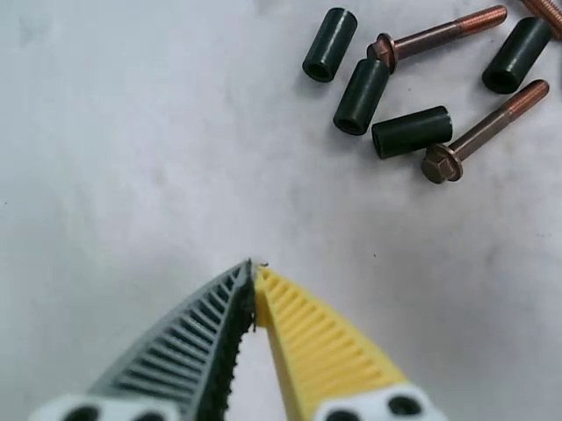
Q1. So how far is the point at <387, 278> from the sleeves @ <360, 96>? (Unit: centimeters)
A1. 8.2 cm

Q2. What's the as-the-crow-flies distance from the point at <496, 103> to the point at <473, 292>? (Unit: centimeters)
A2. 8.8 cm

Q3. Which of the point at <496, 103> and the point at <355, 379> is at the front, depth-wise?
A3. the point at <355, 379>

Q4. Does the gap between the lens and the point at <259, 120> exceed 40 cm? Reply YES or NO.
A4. NO

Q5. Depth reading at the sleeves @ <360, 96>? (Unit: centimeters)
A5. 17.9 cm

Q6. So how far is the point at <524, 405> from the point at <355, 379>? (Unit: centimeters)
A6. 11.6 cm

